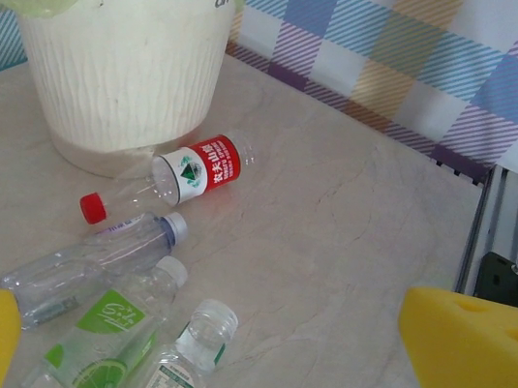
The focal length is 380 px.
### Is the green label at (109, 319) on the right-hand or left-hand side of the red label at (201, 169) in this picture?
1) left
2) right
1) left

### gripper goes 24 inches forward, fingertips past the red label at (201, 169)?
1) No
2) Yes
2) Yes

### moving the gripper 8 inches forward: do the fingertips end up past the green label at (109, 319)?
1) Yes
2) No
1) Yes

